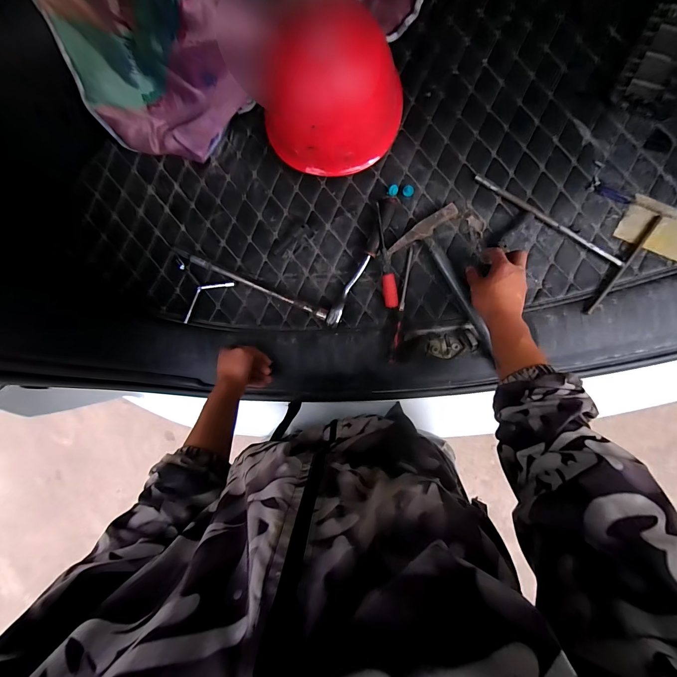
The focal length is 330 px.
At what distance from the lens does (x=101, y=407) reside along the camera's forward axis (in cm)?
132.3

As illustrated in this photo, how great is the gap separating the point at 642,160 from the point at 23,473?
2444 mm

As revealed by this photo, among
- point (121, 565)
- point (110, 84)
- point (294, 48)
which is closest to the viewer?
point (121, 565)

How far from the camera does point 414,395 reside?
61.0 cm

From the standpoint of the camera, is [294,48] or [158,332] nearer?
[294,48]

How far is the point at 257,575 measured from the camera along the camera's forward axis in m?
0.21

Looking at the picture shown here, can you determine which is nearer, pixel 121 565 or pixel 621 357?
pixel 121 565

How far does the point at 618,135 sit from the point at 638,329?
1.044 feet

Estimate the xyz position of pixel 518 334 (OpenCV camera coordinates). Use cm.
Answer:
(23.2, -0.5, 42.6)

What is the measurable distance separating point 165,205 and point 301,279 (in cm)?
28.1

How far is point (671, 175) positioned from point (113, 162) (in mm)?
938

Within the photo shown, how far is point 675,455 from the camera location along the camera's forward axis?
4.658 ft

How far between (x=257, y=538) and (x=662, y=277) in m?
0.71

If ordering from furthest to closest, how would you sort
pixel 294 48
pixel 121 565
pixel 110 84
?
pixel 110 84 > pixel 294 48 > pixel 121 565

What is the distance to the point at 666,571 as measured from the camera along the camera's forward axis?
22.6 cm

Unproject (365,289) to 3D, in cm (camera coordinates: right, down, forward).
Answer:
(4.9, -8.9, 59.5)

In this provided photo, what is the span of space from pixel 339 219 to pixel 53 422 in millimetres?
1556

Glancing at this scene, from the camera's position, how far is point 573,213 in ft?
1.81

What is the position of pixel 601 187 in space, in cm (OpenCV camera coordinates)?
(43.2, -24.8, 54.2)

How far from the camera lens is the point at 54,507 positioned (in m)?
1.52

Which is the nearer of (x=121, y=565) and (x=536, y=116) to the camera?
(x=121, y=565)

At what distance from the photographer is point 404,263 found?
0.58 metres

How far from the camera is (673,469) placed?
143.1cm
